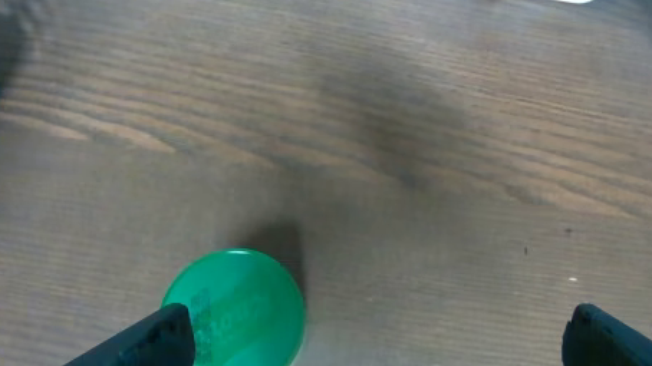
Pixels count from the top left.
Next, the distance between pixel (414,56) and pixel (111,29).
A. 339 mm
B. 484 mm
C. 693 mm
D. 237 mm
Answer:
D.
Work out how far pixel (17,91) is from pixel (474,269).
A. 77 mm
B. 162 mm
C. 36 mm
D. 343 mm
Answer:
D.
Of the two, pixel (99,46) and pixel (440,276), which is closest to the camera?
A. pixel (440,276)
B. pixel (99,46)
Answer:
A.
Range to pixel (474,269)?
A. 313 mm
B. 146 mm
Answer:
A.
